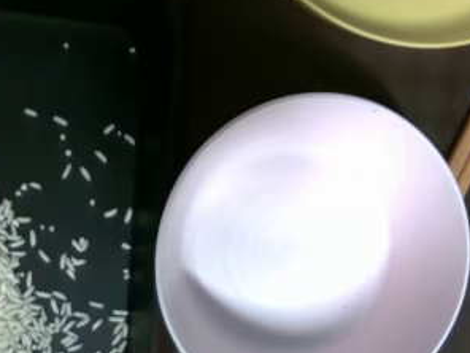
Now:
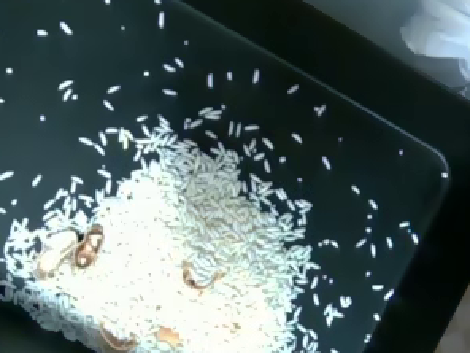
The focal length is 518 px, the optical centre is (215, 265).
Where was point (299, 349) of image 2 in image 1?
[51, 317]
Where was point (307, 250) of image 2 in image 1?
[6, 206]
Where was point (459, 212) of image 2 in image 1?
[154, 88]
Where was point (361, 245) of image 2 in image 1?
[68, 174]
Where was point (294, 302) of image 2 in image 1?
[19, 270]
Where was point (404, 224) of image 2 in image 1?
[109, 129]
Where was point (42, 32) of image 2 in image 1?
out of view
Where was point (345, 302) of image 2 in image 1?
[80, 246]
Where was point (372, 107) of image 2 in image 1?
[0, 6]
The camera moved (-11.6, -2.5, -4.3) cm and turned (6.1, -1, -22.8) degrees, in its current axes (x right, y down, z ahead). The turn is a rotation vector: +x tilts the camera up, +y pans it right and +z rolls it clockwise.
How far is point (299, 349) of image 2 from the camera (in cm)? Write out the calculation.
Same point in image 1: (51, 317)
Lens distortion: small
Corrected for the turn = (51, 317) rotated by (-6.1, 1, 22.8) degrees = (41, 305)
Parallax in x = 41 - 299 = -258 px
Pixels from centre = 41 - 215 = -174 px
Depth = (focal length × move right - pixels from centre × move ahead) / parallax = (518 × (-11.6) - (-174) × (-4.3)) / (-258) = (-6008.8 - 748.2) / (-258) = -6757 / (-258) = 26.2 cm
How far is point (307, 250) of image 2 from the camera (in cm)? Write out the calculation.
Same point in image 1: (6, 206)
Lens distortion: small
Corrected for the turn = (6, 206) rotated by (-6.1, 1, 22.8) degrees = (47, 187)
Parallax in x = 47 - 307 = -260 px
Pixels from centre = 47 - 215 = -168 px
Depth = (focal length × move right - pixels from centre × move ahead) / parallax = (518 × (-11.6) - (-168) × (-4.3)) / (-260) = (-6008.8 - 722.4) / (-260) = -6731.2 / (-260) = 25.9 cm
